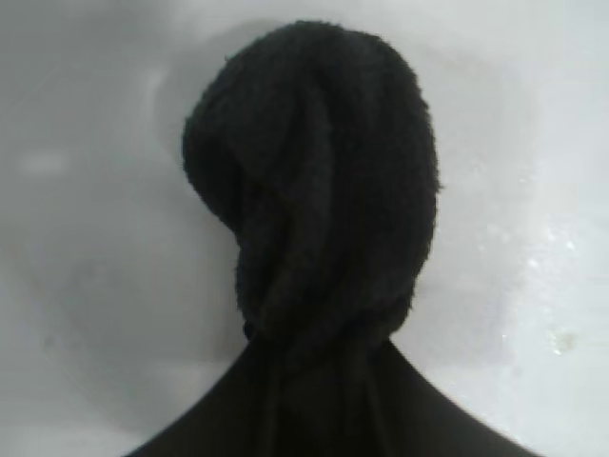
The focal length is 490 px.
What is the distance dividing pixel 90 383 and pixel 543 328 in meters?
0.128

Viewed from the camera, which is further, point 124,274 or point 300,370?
point 124,274

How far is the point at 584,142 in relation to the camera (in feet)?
0.435

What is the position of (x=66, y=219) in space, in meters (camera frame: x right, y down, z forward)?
(-0.065, 0.000, 0.132)

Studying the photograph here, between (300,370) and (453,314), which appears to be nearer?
(300,370)

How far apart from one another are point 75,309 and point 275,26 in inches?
3.67

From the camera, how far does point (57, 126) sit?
12.9 cm

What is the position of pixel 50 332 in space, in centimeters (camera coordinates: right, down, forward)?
(-7.1, 3.2, 13.7)

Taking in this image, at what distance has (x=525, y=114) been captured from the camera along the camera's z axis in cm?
13.1

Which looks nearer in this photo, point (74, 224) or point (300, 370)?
point (300, 370)

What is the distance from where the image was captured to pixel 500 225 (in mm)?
135

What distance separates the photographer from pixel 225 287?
5.32 inches

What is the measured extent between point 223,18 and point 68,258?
2.99 inches

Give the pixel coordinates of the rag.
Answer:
[314,182]

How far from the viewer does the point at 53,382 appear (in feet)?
0.454

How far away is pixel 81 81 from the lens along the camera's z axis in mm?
127

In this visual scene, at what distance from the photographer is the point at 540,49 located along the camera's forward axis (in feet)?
0.424

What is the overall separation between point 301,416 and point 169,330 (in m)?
0.060
